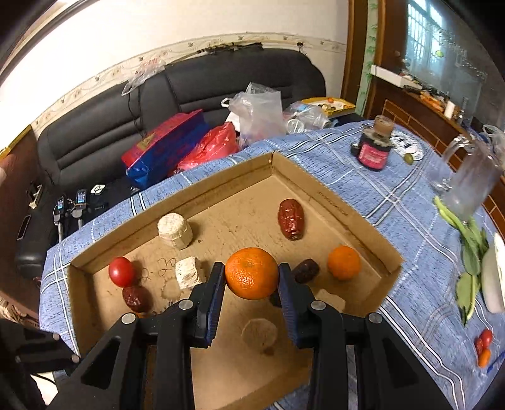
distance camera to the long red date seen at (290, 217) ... 7 in
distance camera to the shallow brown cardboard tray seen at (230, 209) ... 9 in
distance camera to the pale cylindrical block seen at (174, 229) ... 7 in
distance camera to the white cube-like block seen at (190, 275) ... 6 in
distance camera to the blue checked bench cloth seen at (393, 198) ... 9 in
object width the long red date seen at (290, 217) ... 1 in
